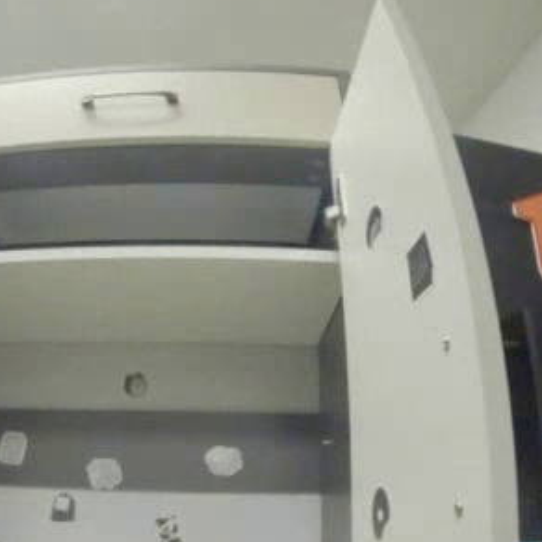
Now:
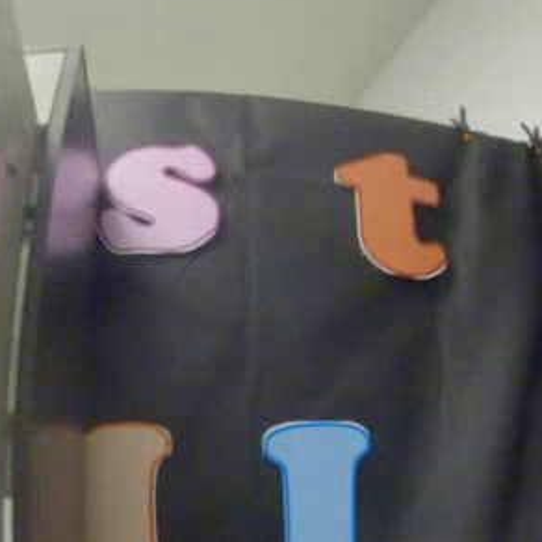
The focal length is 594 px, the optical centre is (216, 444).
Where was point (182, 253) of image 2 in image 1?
hidden
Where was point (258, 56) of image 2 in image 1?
hidden
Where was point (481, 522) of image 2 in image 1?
out of view
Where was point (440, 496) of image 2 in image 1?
out of view
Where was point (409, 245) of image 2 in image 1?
out of view
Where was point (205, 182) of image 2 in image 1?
hidden
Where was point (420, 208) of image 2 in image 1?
out of view
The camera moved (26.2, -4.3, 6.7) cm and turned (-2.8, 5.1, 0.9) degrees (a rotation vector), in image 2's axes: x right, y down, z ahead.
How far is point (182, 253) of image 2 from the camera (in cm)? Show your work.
Match in image 1: hidden, so can't triangulate
Depth by eye ≈ 85.3 cm
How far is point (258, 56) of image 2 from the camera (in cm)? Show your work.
Match in image 1: hidden, so can't triangulate
Depth by eye ≈ 171.7 cm
